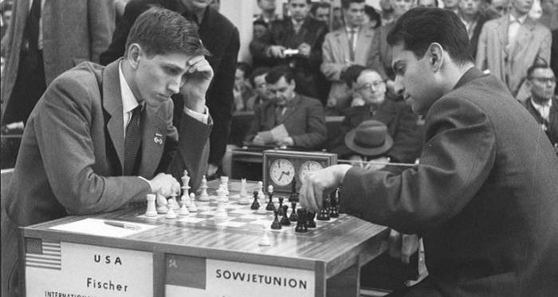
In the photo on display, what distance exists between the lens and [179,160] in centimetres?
325

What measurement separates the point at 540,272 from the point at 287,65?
5.07 meters

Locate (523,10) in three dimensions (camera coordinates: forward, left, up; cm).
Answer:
(635, -212, 119)

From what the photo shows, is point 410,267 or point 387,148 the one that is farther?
point 387,148

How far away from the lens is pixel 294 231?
2398 mm

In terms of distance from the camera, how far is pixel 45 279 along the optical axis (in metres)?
2.35

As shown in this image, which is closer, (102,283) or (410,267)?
(102,283)

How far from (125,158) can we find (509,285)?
153 centimetres

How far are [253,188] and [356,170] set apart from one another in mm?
1154

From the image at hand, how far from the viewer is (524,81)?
6.14m

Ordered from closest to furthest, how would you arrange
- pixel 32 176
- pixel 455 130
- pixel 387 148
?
pixel 455 130 → pixel 32 176 → pixel 387 148

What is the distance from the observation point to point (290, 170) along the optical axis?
3127 millimetres

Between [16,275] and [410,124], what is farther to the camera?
[410,124]

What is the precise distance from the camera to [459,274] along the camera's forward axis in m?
2.23

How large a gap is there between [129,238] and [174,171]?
1051 millimetres

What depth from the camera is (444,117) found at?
2162mm

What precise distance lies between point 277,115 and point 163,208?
385 cm

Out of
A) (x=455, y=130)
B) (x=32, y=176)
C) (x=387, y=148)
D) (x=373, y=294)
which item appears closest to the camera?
(x=455, y=130)

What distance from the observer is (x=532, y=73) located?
6094mm

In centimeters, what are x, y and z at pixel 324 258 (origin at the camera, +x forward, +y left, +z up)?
(200, -13, -30)

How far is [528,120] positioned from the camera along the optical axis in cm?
229

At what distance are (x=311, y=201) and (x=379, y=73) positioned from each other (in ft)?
14.5

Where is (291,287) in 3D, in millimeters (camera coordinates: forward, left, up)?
(2023, -34, -383)
